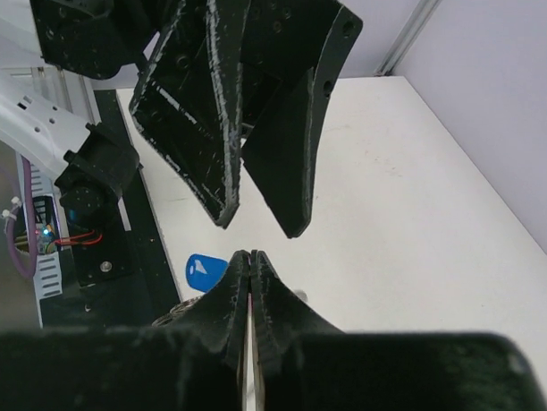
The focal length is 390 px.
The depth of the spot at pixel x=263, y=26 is 20.2 cm.
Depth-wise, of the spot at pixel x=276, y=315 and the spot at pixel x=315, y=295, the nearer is the spot at pixel x=276, y=315.
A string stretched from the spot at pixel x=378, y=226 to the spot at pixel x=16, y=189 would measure 56.5 cm.
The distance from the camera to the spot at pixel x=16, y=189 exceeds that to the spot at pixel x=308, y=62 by 30.3 cm.
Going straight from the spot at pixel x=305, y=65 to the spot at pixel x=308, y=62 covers 0.3 cm.
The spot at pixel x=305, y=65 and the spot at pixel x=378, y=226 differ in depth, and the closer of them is the spot at pixel x=305, y=65.
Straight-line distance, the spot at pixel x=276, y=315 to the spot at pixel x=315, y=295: 49.4 cm.
